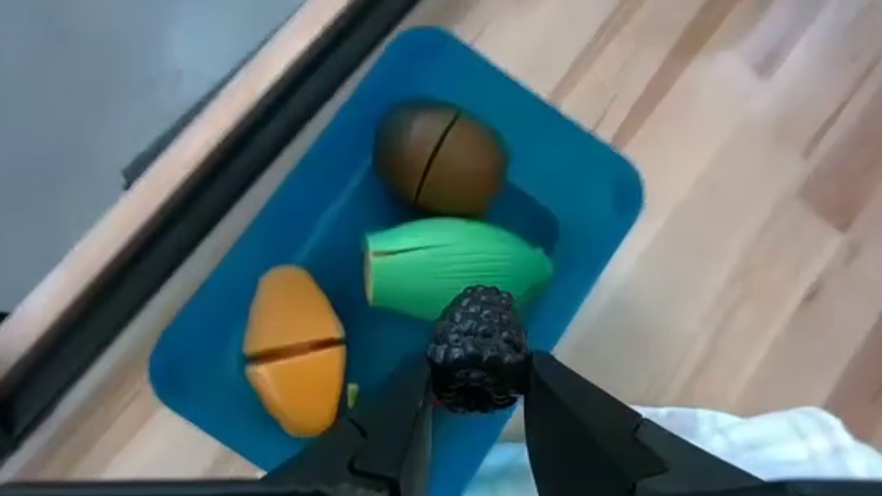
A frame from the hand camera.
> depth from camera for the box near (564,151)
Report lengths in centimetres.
Approximately 23.4 centimetres.
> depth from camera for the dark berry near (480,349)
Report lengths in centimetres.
Approximately 10.1 centimetres.
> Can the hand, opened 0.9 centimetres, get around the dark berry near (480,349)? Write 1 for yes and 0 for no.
0
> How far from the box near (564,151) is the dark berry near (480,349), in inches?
Somewhere around 6.3 inches.
